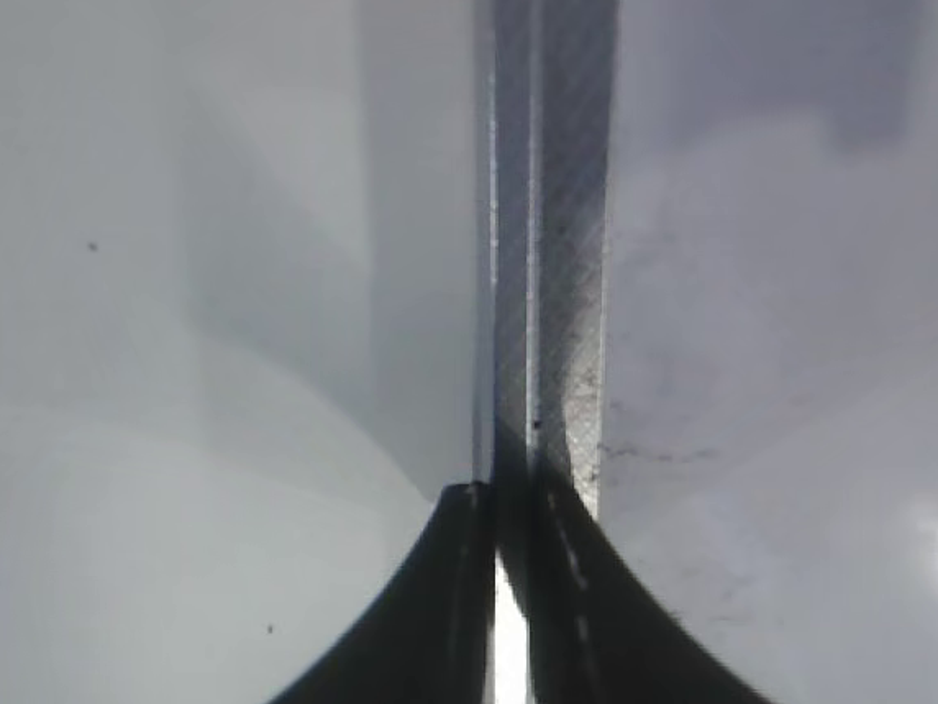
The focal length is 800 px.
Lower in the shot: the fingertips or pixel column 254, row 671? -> pixel column 254, row 671
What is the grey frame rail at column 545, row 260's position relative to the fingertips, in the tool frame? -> right: 0.4 cm, then up: 4.5 cm, then forward: 1.0 cm
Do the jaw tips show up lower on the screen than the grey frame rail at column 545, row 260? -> yes
